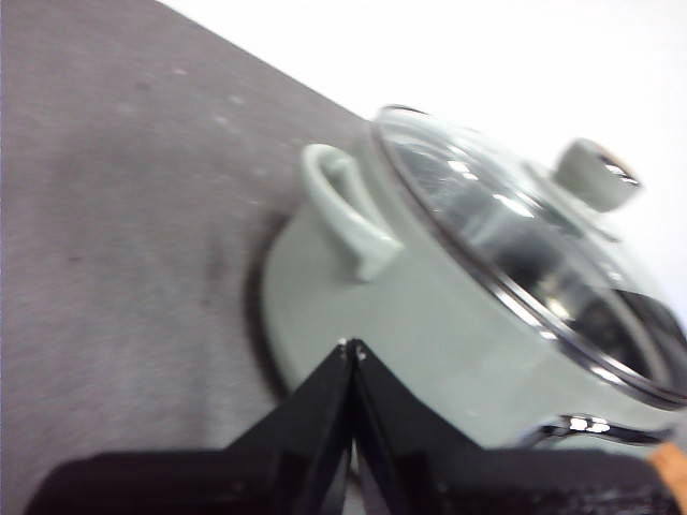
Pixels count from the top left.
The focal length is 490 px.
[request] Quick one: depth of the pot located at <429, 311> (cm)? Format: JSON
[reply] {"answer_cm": 20.6}
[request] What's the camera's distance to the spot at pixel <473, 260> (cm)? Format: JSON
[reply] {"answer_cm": 19.6}
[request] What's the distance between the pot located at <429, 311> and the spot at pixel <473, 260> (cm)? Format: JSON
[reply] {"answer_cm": 2.9}
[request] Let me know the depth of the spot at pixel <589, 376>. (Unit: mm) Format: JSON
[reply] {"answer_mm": 193}
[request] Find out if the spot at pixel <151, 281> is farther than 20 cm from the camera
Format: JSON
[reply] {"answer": true}
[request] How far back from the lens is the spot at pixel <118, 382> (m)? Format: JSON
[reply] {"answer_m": 0.228}
